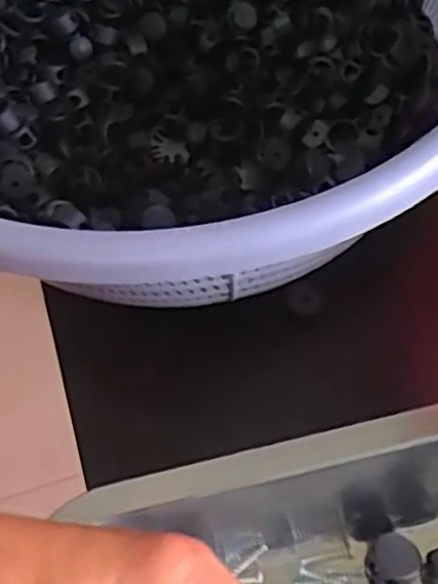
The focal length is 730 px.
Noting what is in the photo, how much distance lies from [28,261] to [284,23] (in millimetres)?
218

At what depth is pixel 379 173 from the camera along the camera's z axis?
223mm

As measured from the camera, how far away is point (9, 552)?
17.2cm

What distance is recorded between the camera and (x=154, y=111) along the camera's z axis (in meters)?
0.38

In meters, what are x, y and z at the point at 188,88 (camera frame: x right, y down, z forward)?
(-0.016, -0.108, 0.382)

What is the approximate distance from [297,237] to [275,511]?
0.347 feet

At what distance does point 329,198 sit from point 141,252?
5.9 cm

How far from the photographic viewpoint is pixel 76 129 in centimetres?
36.0

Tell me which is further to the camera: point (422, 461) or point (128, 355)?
point (128, 355)

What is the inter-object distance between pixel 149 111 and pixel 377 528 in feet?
0.76

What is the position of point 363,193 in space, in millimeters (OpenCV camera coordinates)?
(44, -30, 221)

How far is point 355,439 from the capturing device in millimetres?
250

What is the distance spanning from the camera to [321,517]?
0.27 m

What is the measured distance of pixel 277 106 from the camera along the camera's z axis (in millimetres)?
351

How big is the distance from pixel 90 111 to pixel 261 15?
0.342 ft

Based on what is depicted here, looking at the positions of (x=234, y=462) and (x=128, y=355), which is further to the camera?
(x=128, y=355)

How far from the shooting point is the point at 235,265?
0.22 m

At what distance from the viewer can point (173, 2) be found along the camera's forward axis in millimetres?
392

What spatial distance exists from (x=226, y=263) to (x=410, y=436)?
3.54 inches

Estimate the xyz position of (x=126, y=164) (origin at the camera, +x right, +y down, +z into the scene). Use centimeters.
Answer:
(-4.5, -6.3, 35.6)
